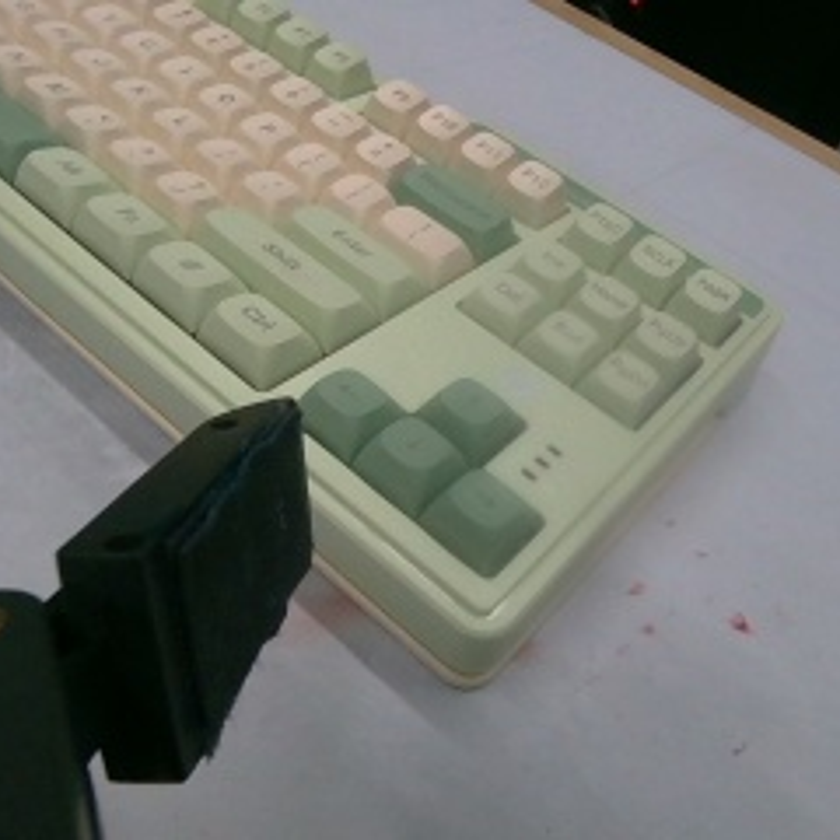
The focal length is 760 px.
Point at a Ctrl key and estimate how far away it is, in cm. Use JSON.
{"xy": [250, 334], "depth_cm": 16.7}
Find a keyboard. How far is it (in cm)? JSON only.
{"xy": [271, 229], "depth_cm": 19.3}
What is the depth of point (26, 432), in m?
0.167
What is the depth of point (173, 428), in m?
0.171
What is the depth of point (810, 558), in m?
0.211
